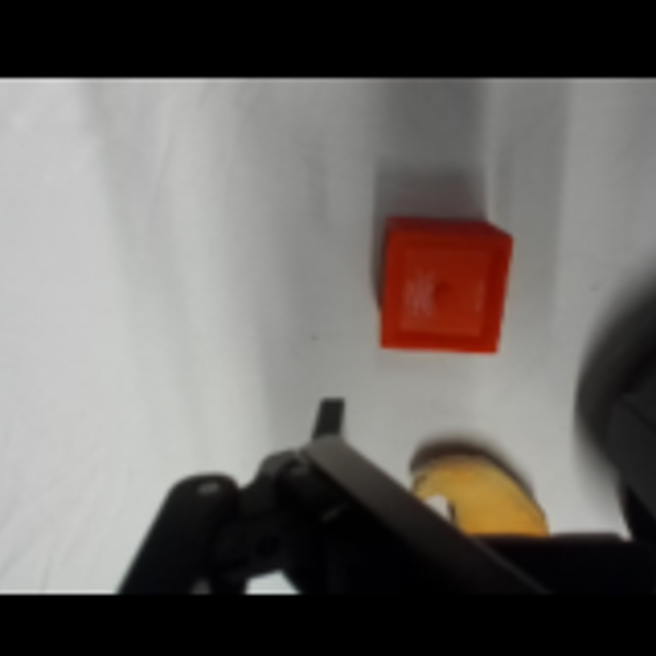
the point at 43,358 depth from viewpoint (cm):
30.6
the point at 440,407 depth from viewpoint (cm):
29.2
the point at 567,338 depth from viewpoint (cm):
27.2
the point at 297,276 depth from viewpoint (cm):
27.7
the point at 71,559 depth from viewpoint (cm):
34.9
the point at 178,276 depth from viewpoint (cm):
28.3
